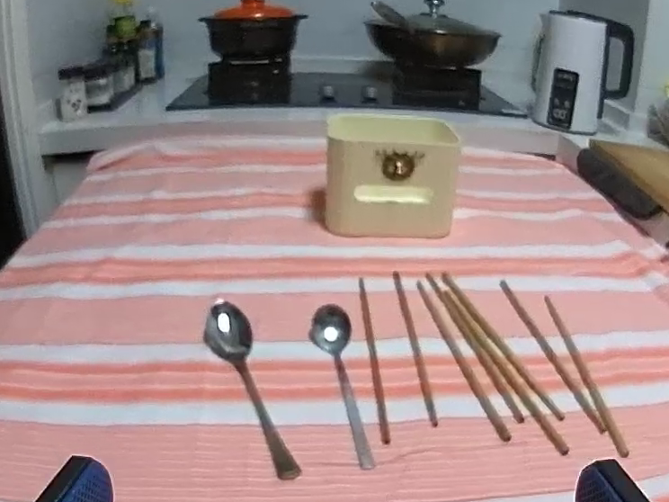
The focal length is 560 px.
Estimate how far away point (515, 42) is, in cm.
143.4
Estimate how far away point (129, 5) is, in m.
1.241
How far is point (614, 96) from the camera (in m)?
0.964
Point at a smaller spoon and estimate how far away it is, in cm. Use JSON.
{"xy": [333, 324], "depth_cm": 49.0}
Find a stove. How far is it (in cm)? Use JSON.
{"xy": [233, 85], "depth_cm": 115.2}
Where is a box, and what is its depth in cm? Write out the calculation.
Location: (392, 170)
Endpoints: (327, 174), (456, 178)
Span in the image = √((456 − 327)² + (178 − 174)²) = 129 px
True span ≈ 15.5 cm
Distance from the camera = focal length × true span / span in the image = 560 × 15.5 / 129 = 67.3 cm
